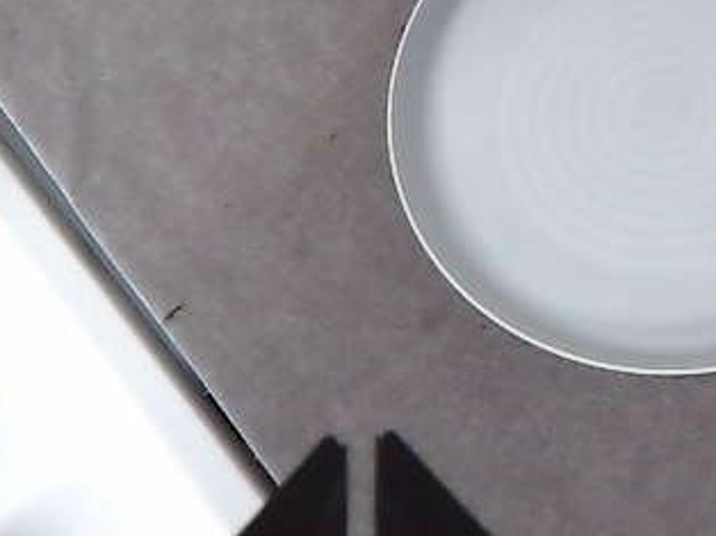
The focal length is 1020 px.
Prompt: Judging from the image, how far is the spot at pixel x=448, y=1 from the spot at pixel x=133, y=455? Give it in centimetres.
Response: 20.6 cm

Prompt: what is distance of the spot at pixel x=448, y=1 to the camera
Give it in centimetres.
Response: 37.5 cm

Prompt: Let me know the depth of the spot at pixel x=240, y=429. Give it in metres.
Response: 0.379 m

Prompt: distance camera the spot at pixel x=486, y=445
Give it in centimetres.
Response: 34.9 cm

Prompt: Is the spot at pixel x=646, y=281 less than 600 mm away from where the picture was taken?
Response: Yes

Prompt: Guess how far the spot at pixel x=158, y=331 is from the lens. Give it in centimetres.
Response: 40.3 cm

